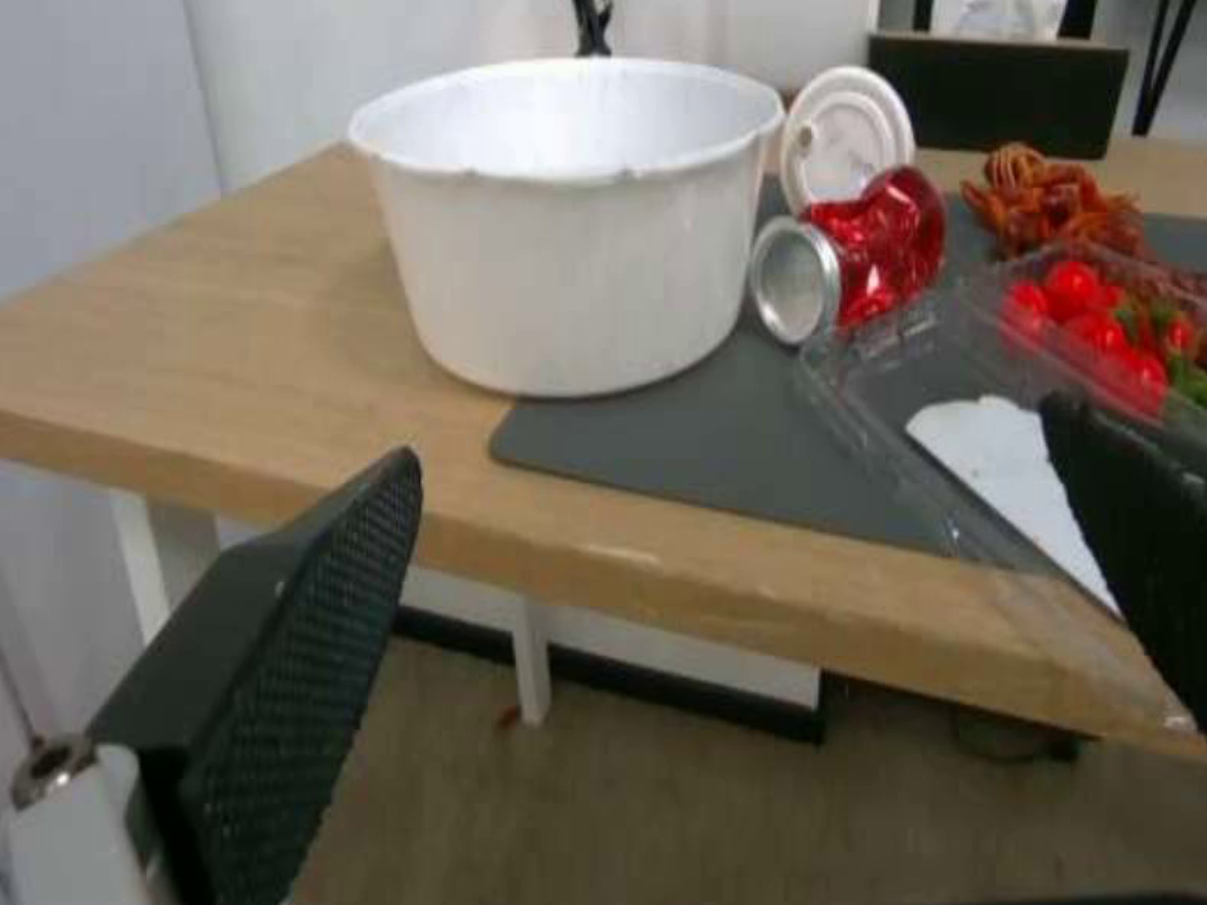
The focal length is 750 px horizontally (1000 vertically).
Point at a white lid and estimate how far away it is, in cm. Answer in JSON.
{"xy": [845, 131], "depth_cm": 48.7}
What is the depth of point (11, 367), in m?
0.41
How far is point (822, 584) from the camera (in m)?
0.27
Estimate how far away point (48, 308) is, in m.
0.46
